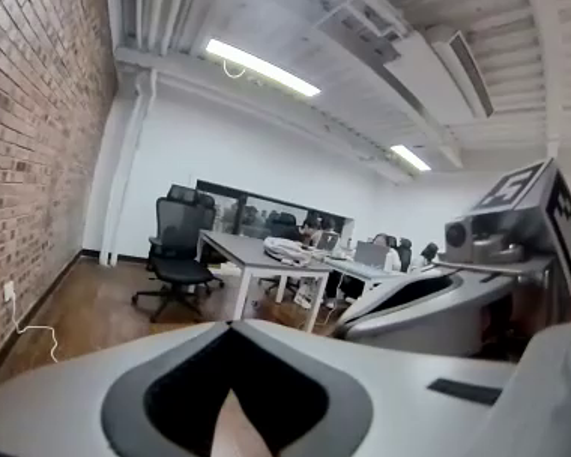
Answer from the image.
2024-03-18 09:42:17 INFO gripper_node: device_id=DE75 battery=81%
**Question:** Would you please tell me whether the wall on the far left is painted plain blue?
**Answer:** No, the wall on the far left is made of brick.

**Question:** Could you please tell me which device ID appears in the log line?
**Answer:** The device ID is DE75.

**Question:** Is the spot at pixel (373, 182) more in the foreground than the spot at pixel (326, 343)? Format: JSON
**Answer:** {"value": false}

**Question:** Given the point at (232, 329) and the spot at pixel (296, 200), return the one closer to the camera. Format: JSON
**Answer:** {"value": "point at (232, 329)"}

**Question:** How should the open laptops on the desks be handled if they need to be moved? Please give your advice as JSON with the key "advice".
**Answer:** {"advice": "Close the lid gently, check for any attached cables, then lift it from the base with a steady grip and keep it level."}

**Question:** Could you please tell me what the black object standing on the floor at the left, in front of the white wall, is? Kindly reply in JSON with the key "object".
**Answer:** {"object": "office chair"}

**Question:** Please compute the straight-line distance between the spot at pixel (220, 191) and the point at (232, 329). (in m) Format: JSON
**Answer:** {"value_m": 3.40}

